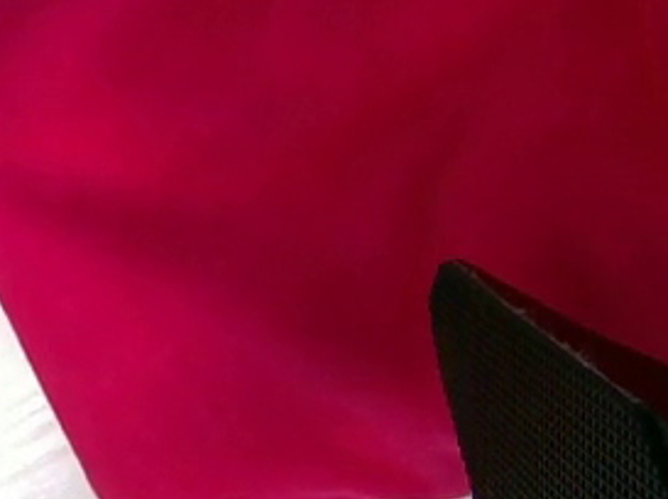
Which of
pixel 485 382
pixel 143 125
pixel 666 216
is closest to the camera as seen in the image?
pixel 485 382

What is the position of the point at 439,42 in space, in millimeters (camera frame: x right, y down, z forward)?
(18, -37, 175)

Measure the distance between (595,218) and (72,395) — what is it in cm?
11.9

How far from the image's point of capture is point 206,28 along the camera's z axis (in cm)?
19.0

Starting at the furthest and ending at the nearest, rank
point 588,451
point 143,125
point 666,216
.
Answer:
point 143,125 → point 666,216 → point 588,451

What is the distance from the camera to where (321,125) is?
0.184 m

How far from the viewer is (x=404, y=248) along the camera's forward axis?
180 mm

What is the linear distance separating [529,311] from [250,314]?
0.074m

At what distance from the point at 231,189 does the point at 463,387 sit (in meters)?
0.067

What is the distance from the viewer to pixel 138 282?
201 millimetres

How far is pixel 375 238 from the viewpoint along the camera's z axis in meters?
0.182

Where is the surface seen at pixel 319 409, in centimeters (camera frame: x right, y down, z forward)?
(-0.3, 3.0, 18.8)

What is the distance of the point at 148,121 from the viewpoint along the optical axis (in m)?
0.195

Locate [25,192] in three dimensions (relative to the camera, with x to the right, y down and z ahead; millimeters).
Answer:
(-70, -13, 209)

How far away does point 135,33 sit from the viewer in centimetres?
19.3

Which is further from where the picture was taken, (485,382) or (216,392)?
(216,392)

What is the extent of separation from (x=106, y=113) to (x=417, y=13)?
0.222ft

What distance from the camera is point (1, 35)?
0.669ft

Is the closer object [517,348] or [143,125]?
[517,348]

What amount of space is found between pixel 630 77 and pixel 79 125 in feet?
0.354

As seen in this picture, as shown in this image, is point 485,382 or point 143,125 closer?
point 485,382

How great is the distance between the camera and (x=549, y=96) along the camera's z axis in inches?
6.68

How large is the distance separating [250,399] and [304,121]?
2.21 inches
